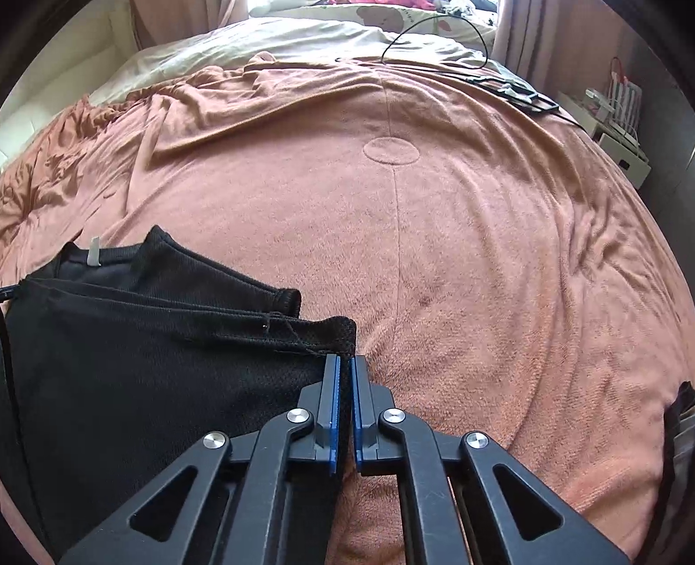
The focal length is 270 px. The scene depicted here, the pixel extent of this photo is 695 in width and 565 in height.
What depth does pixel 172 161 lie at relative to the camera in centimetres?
29.3

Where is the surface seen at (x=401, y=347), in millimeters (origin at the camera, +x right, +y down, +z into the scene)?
(34, 40, 164)

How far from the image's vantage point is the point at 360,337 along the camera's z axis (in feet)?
0.552

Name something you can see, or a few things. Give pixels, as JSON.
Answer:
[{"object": "cream sheet", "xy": [281, 46]}]

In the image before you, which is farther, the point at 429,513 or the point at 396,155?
the point at 396,155

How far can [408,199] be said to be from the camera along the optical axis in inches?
9.55

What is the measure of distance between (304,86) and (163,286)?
35.0 centimetres

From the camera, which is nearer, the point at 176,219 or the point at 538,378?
the point at 538,378

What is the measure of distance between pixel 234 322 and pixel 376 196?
17.0 centimetres

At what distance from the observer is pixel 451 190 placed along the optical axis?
24.8 centimetres

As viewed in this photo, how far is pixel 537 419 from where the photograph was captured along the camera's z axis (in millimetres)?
123

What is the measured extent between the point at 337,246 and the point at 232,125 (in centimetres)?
25.1

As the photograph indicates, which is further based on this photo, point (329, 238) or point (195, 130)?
point (195, 130)

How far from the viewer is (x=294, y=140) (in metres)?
0.290

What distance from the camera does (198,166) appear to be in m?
0.278

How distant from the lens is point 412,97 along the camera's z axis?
12.26 inches

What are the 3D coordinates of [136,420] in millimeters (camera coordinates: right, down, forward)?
(-137, 88, 118)

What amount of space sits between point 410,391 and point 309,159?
0.810 ft
